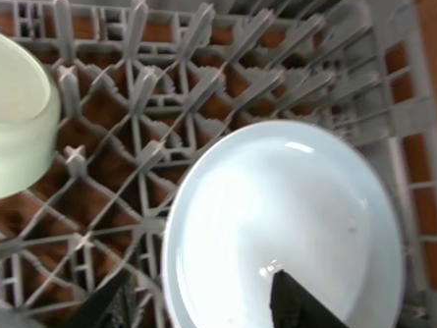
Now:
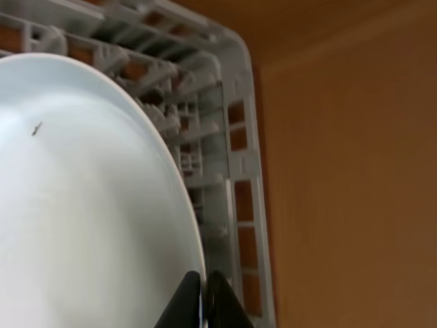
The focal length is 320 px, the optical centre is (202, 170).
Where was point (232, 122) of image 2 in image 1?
[392, 70]
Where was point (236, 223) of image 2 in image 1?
[407, 185]
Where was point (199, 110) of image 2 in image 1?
[347, 66]
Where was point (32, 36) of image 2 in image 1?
[180, 25]
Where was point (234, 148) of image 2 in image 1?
[398, 100]
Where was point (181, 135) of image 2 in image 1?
[328, 96]
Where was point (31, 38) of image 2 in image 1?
[180, 27]
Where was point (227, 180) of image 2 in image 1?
[391, 138]
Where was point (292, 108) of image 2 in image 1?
out of view
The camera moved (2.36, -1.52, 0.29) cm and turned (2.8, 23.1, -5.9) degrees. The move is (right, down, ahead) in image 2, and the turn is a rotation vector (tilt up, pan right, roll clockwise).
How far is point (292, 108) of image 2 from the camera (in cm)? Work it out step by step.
In image 1: out of view, so can't triangulate
Depth by eye ≈ 51.6 cm
